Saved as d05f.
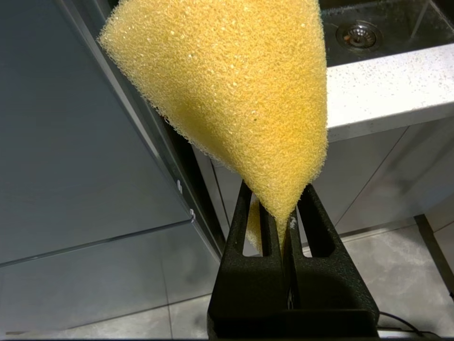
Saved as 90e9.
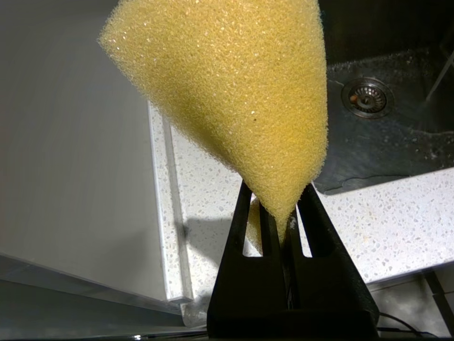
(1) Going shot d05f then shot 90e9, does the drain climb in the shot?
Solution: no
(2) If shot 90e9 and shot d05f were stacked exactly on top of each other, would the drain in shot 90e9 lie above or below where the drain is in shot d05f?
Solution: below
